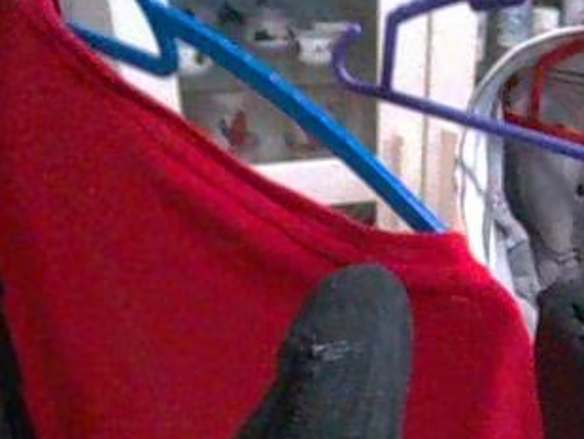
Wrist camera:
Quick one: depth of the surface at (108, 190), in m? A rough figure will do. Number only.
0.29

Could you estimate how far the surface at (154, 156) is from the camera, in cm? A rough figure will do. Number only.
27

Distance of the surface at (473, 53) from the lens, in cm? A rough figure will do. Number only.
93

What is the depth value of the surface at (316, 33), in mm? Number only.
965

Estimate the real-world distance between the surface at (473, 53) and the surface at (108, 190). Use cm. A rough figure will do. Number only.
73

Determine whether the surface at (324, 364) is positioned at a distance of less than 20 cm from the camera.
Yep.

